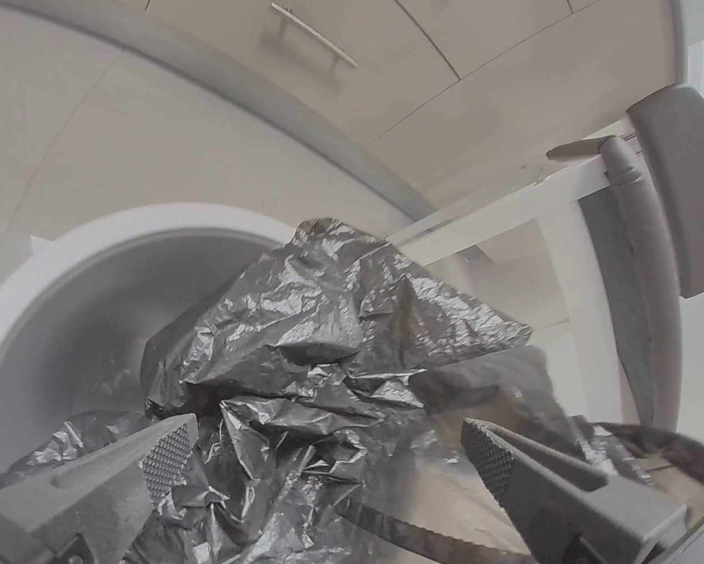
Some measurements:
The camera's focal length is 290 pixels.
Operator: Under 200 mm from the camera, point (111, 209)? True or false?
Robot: false
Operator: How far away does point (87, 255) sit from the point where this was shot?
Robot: around 74 mm
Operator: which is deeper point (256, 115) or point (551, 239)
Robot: point (256, 115)
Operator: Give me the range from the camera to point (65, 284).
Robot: around 70 mm
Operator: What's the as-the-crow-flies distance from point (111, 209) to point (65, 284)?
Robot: around 296 mm
